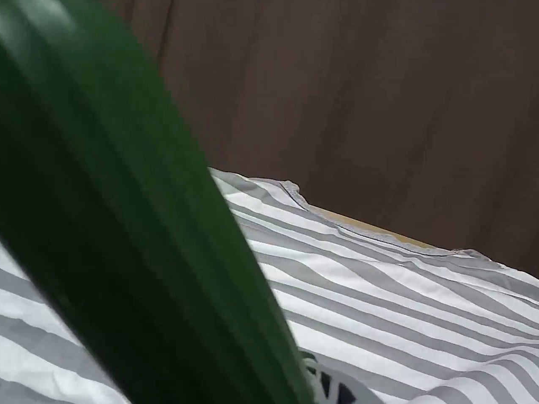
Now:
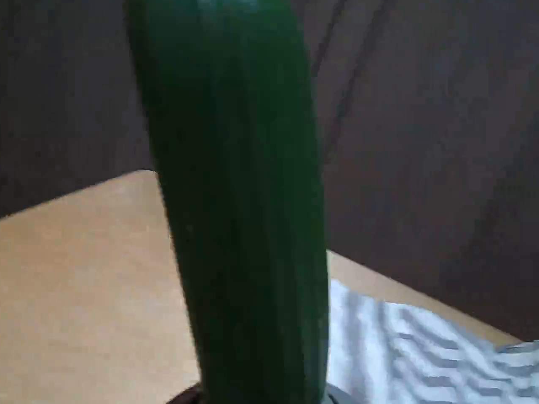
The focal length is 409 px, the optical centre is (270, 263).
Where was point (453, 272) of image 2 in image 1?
[309, 189]
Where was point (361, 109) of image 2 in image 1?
[190, 34]
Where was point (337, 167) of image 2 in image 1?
[177, 96]
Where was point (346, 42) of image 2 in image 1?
out of view
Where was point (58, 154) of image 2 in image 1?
out of view
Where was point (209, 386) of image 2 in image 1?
on the gripper
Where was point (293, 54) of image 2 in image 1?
on the gripper
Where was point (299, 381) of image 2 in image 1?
on the gripper
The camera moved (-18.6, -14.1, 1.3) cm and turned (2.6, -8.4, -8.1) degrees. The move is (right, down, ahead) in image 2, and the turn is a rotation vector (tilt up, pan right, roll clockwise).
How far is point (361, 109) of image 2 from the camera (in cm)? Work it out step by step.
Match in image 1: (190, 34)
Lens distortion: too large to triangulate
Depth ≈ 92.2 cm
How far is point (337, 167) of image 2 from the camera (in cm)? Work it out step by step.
Match in image 1: (177, 96)
Lens distortion: small
With the camera's turn undone = (177, 96) rotated by (-2.6, 8.4, 8.1) degrees = (261, 113)
Parallax in x = 261 − 337 = -76 px
Pixels from centre = 261 − 270 = -9 px
Depth = (focal length × move right − pixels from centre × move ahead) ÷ parallax = (409 × (-18.6) − (-9) × 1.3) ÷ (-76) = (-7607.4 − (-11.7)) ÷ (-76) = -7595.7 ÷ (-76) = 99.9 cm
